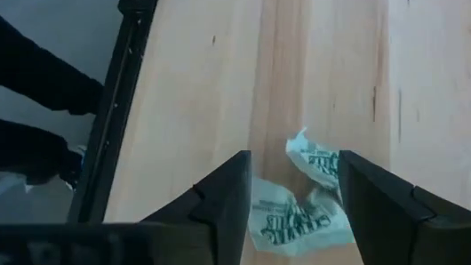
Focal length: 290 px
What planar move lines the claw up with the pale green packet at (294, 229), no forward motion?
That's 0.001 m left and 0.034 m down.

